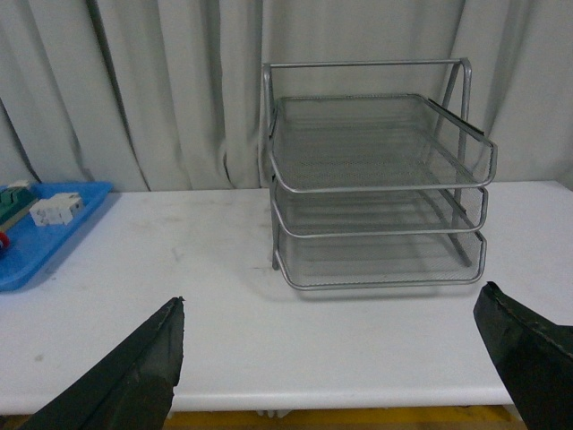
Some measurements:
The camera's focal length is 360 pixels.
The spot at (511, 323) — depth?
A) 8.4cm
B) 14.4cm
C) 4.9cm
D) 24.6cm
A
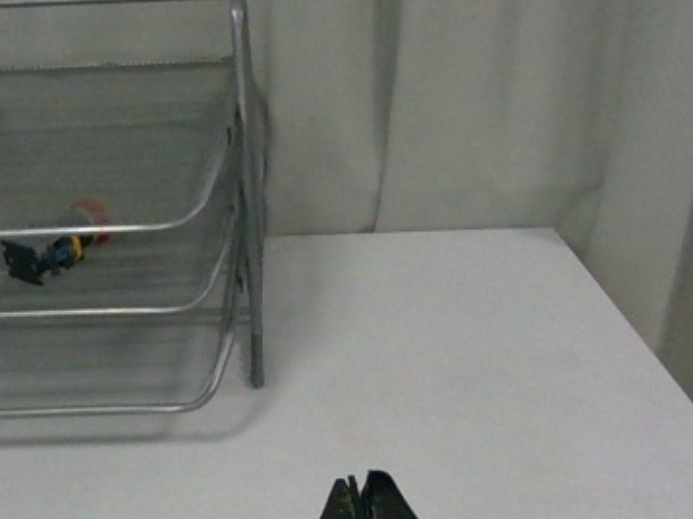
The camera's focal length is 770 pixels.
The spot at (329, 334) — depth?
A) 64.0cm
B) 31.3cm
A
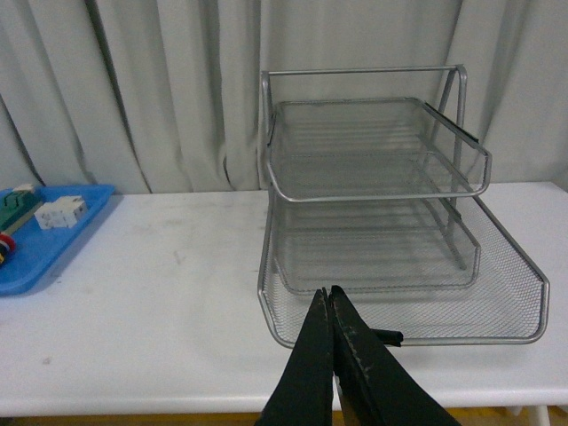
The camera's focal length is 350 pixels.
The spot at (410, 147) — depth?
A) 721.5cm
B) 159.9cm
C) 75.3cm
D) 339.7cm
C
